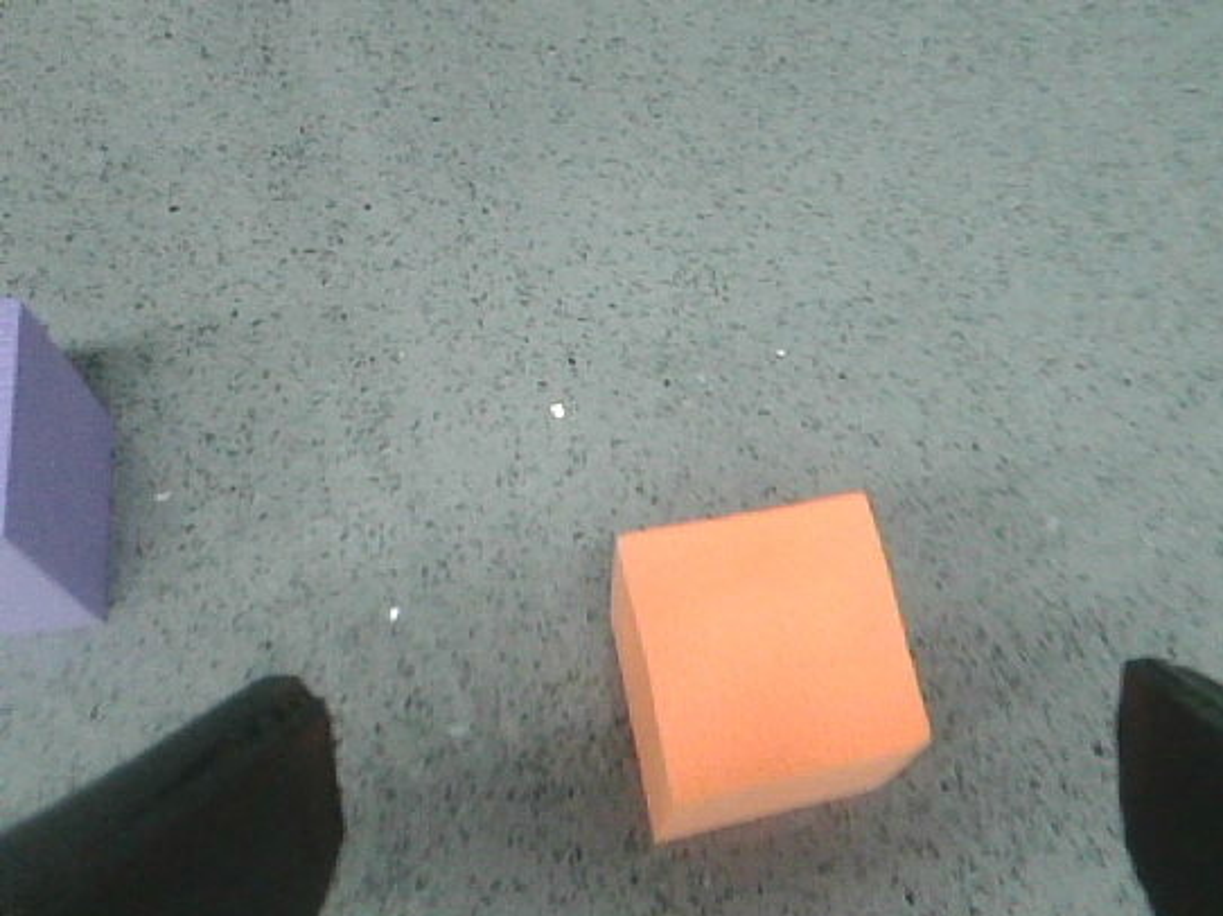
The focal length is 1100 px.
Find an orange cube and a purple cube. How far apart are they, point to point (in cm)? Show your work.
Orange cube: pixel (775, 698), depth ≈ 23.4 cm
Purple cube: pixel (57, 434), depth ≈ 26.2 cm
Gap in the image plane ≈ 17.7 cm
Depth gap = 26.2 - 23.4 = 2.8 cm
Distance = sqrt(gap in the image plane^2 + depth gap^2) = sqrt(17.7^2 + 2.8^2) = 17.9 cm
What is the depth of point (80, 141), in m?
0.342
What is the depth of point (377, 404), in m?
0.318
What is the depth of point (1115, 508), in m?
0.333
